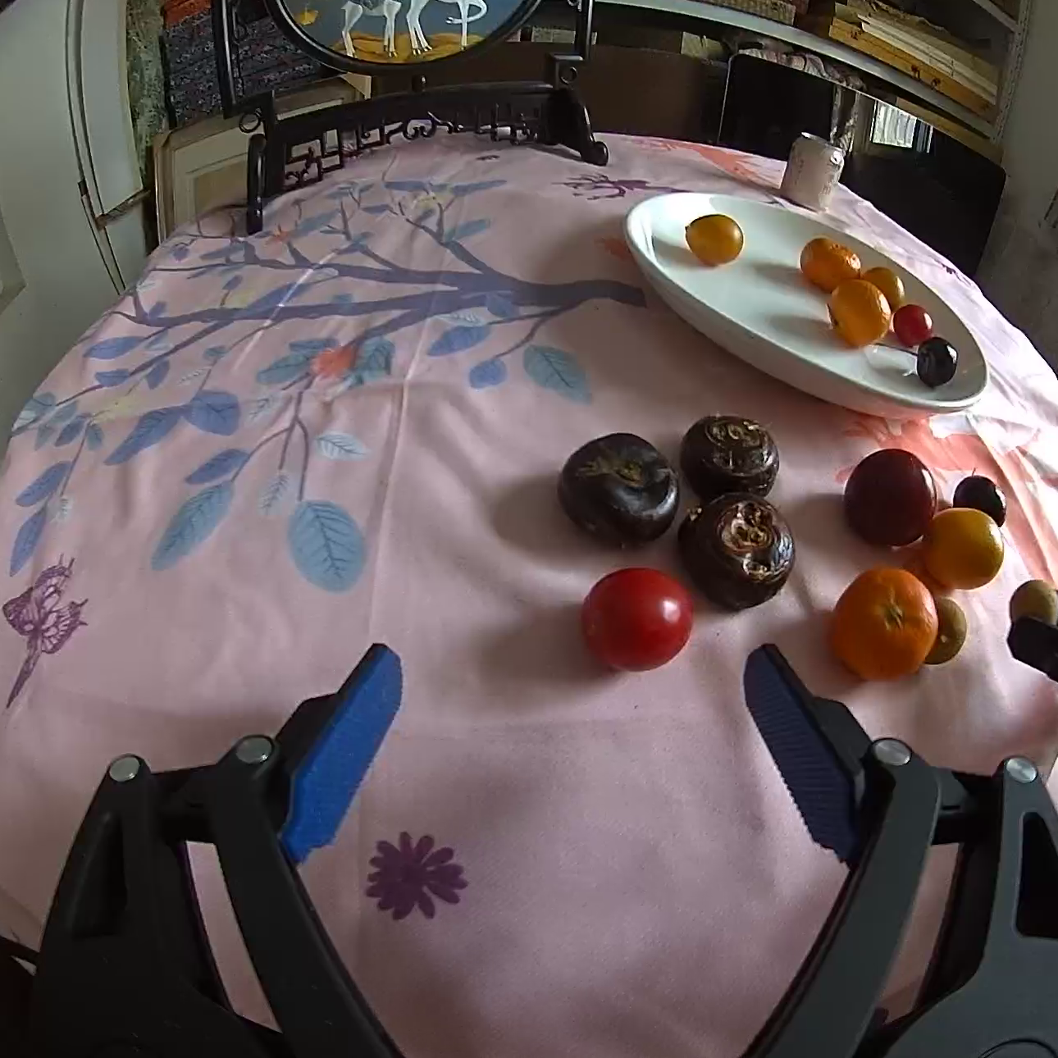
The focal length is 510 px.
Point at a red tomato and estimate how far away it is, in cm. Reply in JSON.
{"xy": [637, 617], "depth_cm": 13.1}
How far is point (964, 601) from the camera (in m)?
0.170
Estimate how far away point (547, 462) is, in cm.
19.4
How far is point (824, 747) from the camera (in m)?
0.074
